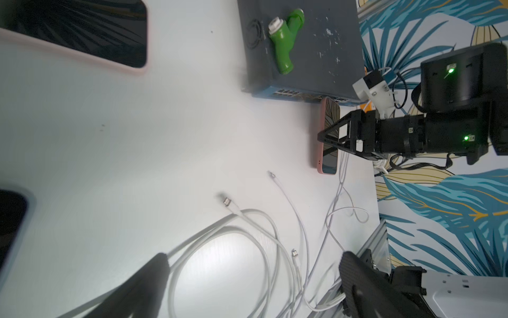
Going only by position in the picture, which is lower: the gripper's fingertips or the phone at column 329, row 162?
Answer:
the gripper's fingertips
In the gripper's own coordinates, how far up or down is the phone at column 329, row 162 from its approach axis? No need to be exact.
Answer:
down 9 centimetres
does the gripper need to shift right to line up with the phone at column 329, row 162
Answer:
yes
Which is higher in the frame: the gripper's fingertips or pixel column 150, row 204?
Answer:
pixel column 150, row 204
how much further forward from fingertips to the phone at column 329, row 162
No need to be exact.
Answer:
27 centimetres
